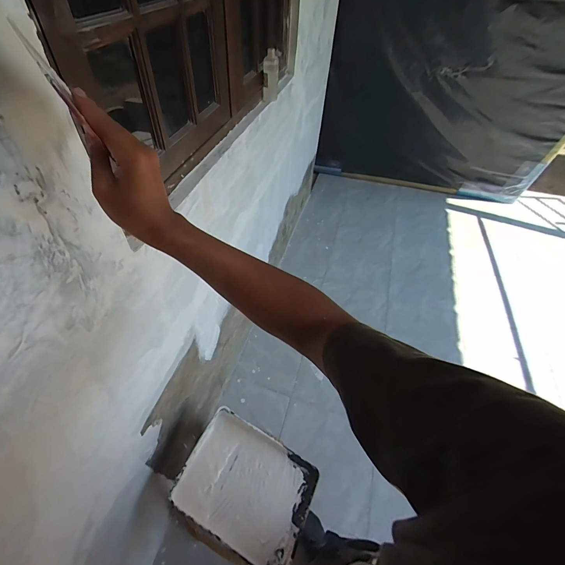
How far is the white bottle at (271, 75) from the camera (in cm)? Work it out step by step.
Endpoints: (270, 48), (270, 102)
Physical size ≈ 18.1 cm
Size in the image = 102 - 48 = 54 px
Focal length ≈ 310 px
Distance from the camera = focal length × physical size / size in the image = 310 × 18.1 / 54 = 103.9 cm
